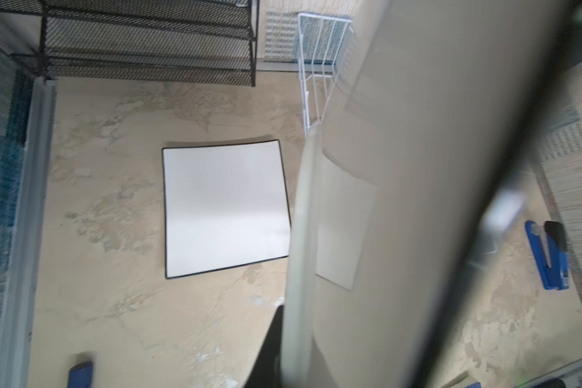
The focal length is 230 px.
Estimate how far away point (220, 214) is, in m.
0.422
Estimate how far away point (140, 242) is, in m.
0.386
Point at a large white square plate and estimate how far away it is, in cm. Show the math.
Pixel: (227, 213)
Opposite edges: (220, 145), (229, 267)
Span in the image = sqrt((229 - 220)**2 + (267 - 145)**2) = 122 px
True span ~ 21.8 cm
Depth = focal length * true span / span in the image = 230 * 21.8 / 122 = 41.1 cm
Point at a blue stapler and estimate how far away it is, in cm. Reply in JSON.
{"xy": [554, 274], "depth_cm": 53.6}
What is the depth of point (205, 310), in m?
0.383
